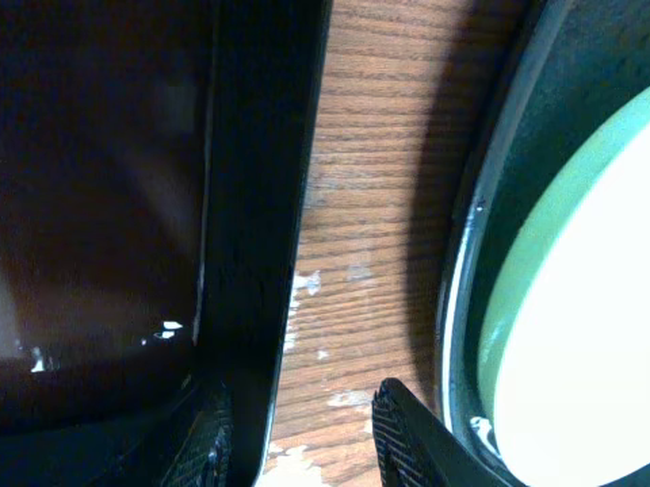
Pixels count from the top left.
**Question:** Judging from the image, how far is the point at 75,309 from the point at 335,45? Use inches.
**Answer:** Around 3.5 inches.

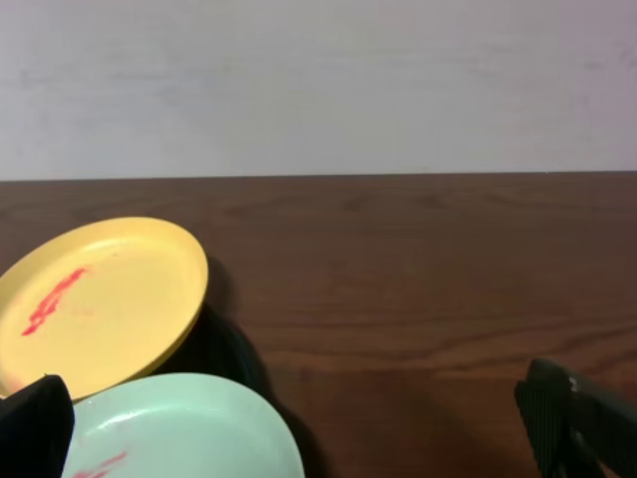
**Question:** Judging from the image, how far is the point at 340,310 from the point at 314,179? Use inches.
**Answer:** Around 10.8 inches.

